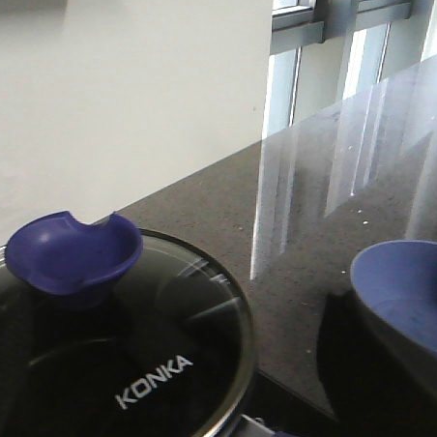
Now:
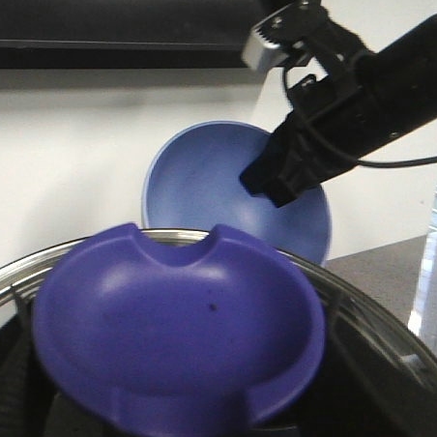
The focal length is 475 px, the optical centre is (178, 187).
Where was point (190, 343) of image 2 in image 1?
moved
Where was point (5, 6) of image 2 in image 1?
out of view
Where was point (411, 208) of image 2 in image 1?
[246, 115]
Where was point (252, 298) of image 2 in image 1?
moved
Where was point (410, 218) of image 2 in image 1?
[246, 126]
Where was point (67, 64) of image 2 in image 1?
out of view
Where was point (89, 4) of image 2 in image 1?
out of view
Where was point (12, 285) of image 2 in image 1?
moved
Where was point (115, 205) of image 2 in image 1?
out of view
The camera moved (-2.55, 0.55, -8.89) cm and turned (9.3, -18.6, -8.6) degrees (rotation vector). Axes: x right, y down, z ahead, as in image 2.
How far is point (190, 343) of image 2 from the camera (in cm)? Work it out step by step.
Same point in image 1: it moved, so can't triangulate
Depth ≈ 9.1 cm
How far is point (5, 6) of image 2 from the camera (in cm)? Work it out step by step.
Same point in image 1: out of view, so can't triangulate
Depth ≈ 38.9 cm
